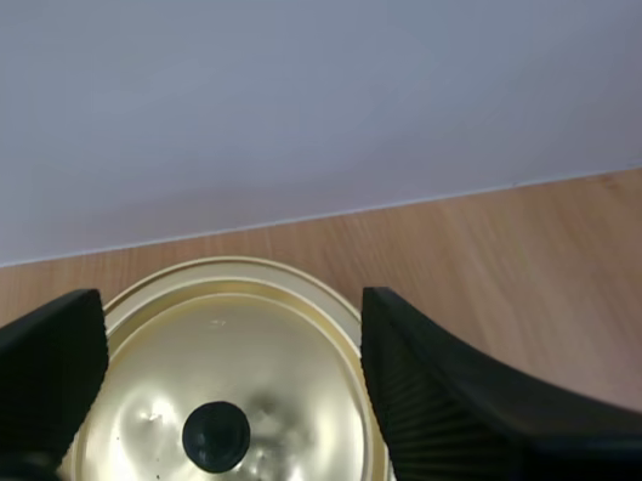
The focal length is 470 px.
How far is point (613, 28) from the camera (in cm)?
21.8
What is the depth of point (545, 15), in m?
0.203
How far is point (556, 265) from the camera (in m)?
0.321
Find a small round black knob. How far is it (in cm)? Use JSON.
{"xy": [217, 433], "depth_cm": 19.9}
